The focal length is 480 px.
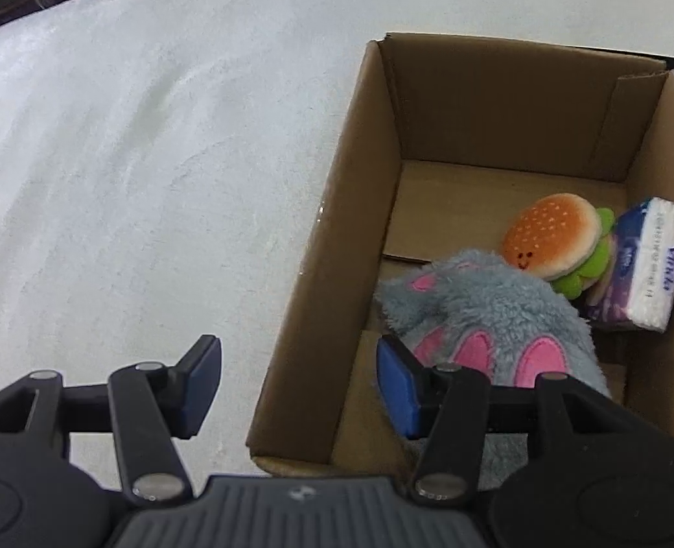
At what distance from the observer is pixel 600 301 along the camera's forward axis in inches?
7.23

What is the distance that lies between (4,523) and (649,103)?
0.27 meters

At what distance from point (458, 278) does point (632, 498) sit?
4.88 inches

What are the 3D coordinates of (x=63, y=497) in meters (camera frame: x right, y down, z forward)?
(-0.036, 0.032, 0.053)

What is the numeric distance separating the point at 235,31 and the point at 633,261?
42.0 centimetres

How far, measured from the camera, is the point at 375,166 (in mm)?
229

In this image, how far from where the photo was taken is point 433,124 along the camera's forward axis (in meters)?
0.25

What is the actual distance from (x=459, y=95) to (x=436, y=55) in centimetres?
2.7

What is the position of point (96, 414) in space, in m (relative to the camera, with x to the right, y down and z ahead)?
(-0.049, 0.030, 0.089)

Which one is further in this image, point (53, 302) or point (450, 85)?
point (53, 302)

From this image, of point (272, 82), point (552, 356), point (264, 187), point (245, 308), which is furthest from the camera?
point (272, 82)

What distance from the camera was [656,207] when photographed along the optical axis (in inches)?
6.17

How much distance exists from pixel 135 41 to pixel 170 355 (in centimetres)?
39.4

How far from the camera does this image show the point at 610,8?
1.077 feet

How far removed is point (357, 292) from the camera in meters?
0.23

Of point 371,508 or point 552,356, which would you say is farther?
point 552,356

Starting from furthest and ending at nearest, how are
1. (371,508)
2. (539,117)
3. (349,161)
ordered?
(539,117) → (349,161) → (371,508)

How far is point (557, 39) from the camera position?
32.6 centimetres

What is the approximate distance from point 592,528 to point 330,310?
0.15 metres

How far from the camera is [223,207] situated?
1.074 feet

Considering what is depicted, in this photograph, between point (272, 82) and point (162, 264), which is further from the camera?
point (272, 82)

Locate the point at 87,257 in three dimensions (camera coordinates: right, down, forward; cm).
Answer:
(-19.3, -1.0, 34.0)

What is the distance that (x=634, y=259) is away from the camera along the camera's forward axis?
15.8 centimetres
